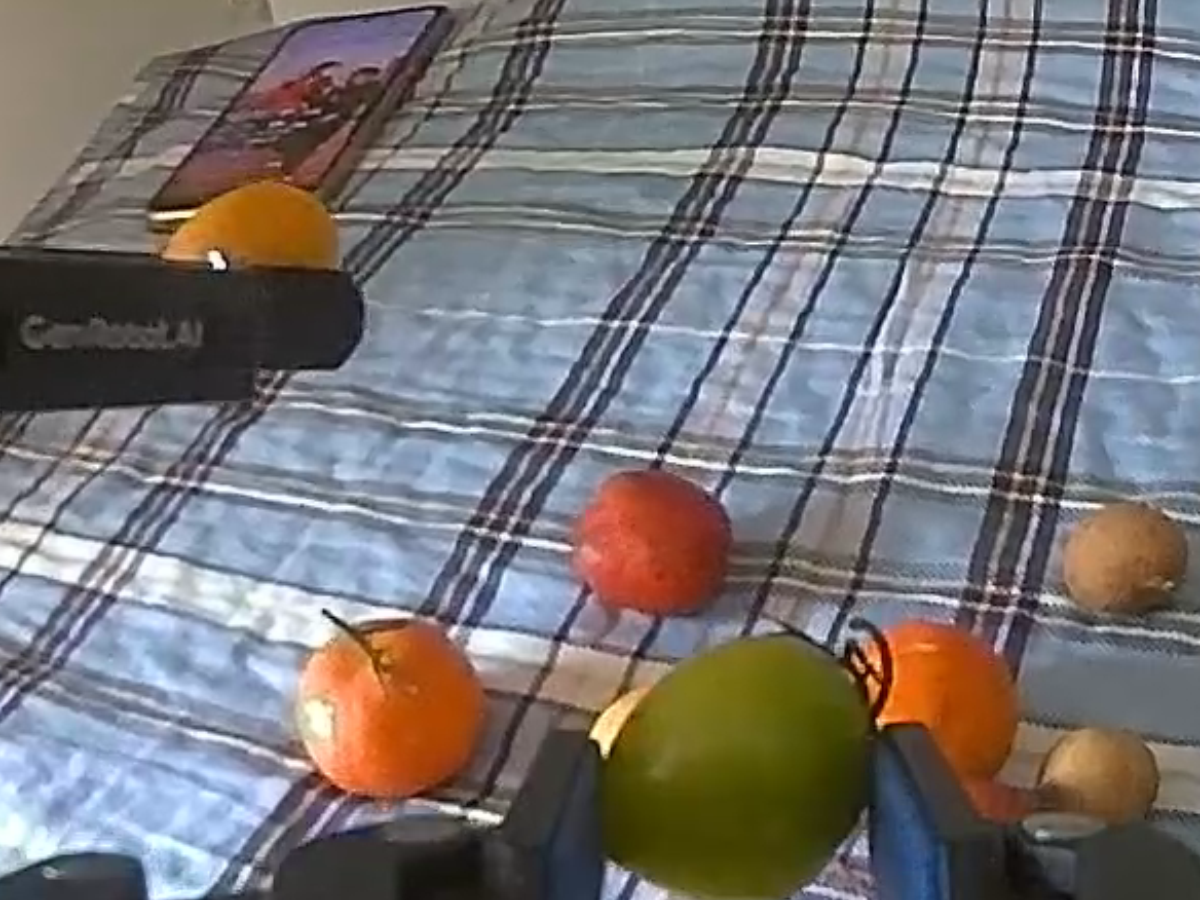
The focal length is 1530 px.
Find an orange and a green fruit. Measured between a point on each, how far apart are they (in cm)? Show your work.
Orange: pixel (387, 709), depth ≈ 30.0 cm
Green fruit: pixel (740, 765), depth ≈ 12.9 cm
Offset across the image ≈ 7.7 cm
Depth offset = 30.0 − 12.9 = 17.1 cm
Straight-line distance = √(offset across the image² + depth offset²) = √(7.7² + 17.1²) = 18.8 cm
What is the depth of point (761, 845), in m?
0.129
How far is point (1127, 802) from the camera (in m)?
0.266
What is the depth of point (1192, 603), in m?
0.320
